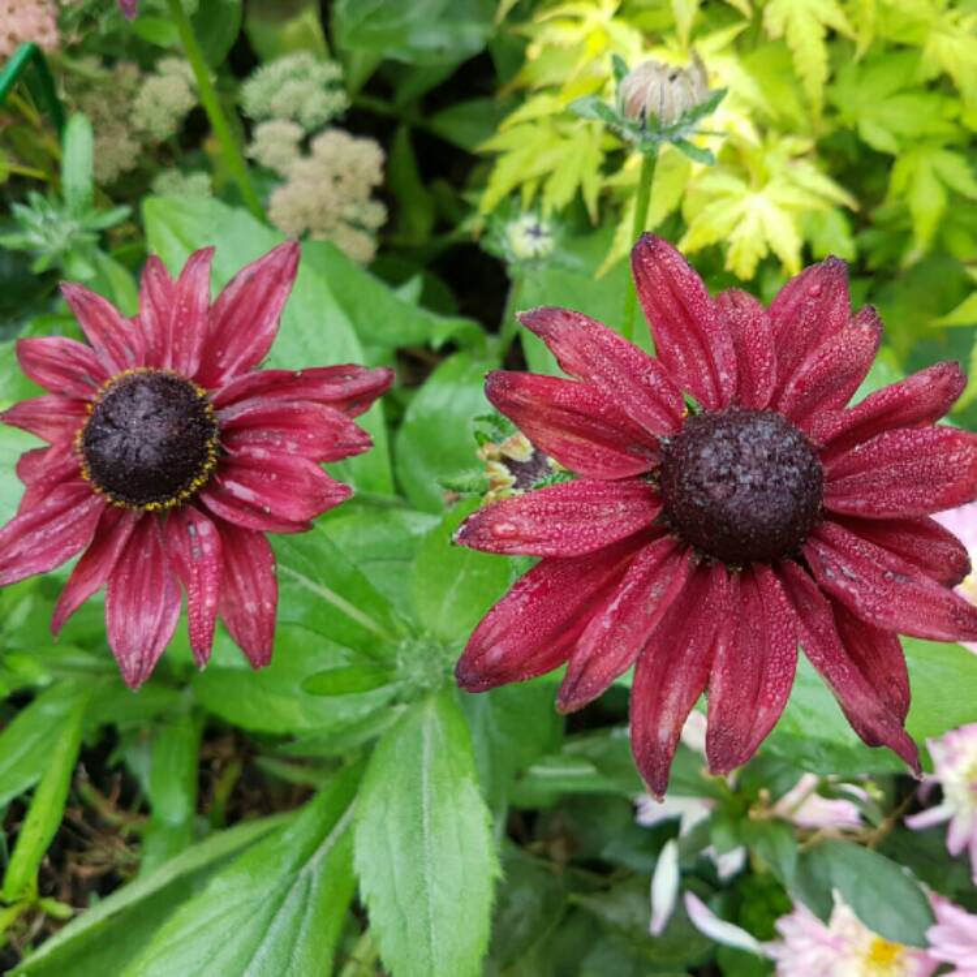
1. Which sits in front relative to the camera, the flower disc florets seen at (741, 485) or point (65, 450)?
The flower disc florets seen at (741, 485) is closer.
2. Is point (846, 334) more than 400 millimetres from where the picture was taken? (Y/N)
N.
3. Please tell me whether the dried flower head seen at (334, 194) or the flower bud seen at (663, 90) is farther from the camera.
That would be the dried flower head.
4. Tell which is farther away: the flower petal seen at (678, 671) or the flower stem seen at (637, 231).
The more distant is the flower stem.
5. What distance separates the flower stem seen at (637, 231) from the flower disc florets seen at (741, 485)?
roughly 76 millimetres
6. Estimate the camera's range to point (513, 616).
That's 198 millimetres.
